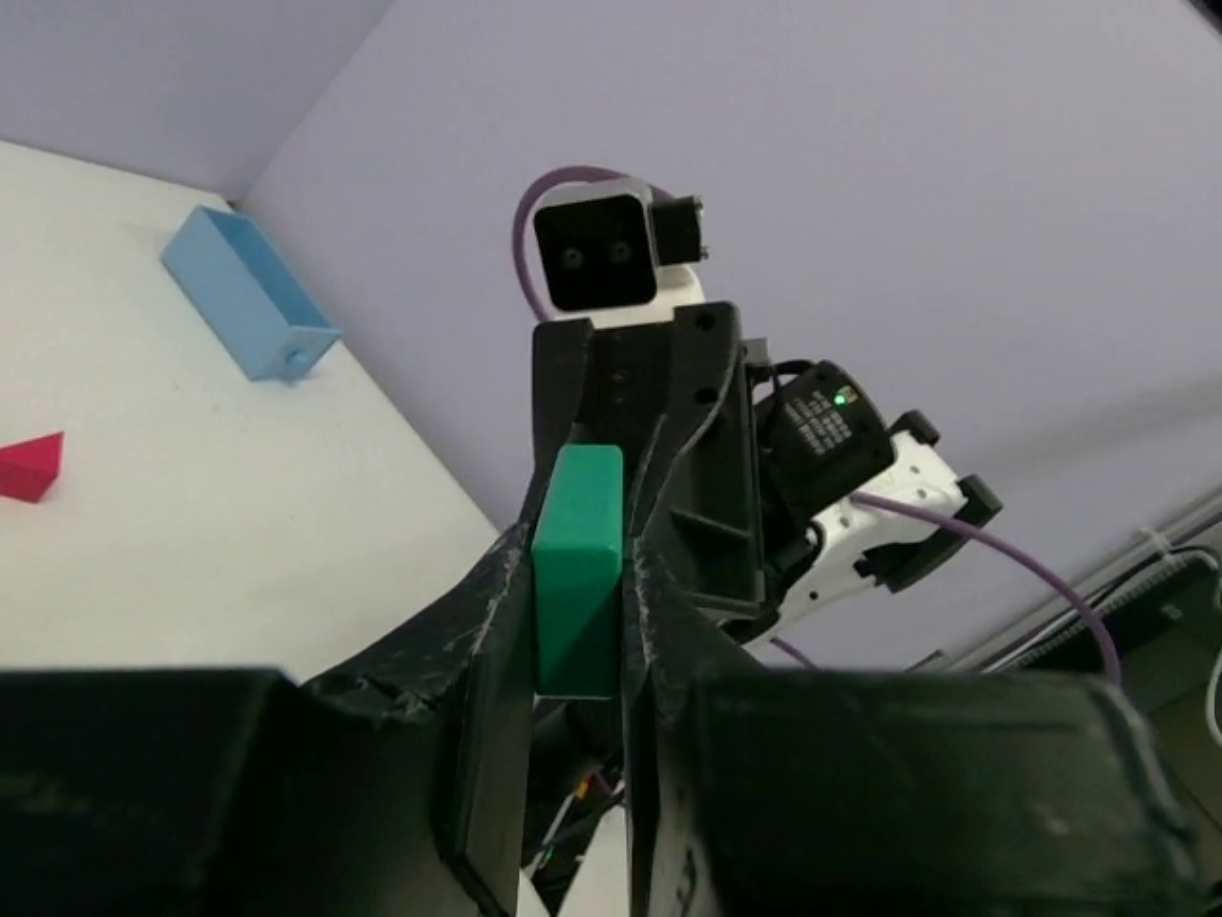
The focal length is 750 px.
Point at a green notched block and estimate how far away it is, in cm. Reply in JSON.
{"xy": [579, 533], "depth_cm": 12.6}
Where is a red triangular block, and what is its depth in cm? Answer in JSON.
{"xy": [27, 463], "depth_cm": 45.5}
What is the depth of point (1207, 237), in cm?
71.4
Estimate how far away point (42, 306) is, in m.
0.58
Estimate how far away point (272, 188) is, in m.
0.95
